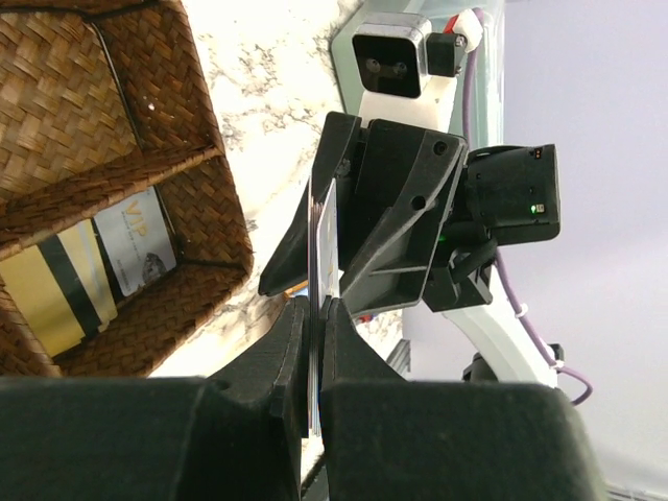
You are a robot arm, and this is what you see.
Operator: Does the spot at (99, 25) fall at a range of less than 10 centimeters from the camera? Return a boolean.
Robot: false
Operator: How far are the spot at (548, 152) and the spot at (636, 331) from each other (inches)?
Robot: 29.7 inches
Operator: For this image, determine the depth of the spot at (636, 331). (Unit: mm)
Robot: 823 millimeters
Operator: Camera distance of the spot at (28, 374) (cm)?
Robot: 19.2 centimeters
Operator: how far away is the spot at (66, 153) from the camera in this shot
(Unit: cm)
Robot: 25.2 centimeters
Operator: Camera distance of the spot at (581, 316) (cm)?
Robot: 86.4 centimeters
